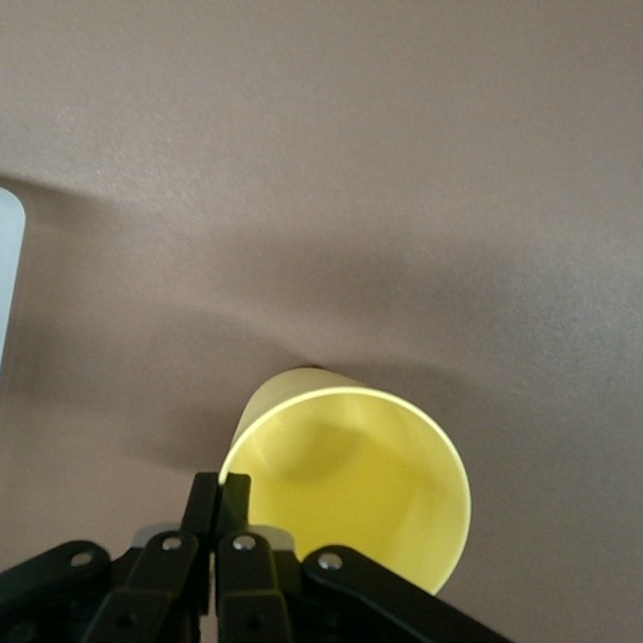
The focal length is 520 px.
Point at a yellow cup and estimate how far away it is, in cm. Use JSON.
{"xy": [351, 468], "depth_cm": 22.5}
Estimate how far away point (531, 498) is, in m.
0.238
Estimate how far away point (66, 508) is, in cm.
25.2
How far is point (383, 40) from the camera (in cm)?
20.8
